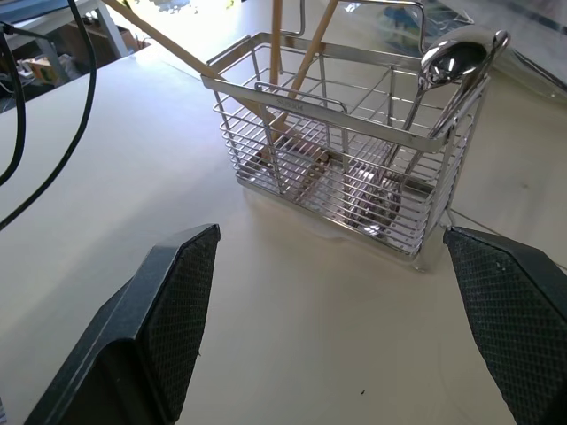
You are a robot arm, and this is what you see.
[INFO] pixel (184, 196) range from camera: 0.402 m
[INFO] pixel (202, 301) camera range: 0.086 m
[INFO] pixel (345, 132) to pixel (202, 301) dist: 0.175 m
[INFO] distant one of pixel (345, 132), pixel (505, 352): Pixel (345, 132)
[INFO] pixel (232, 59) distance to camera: 0.315 m
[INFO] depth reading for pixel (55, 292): 0.339 m
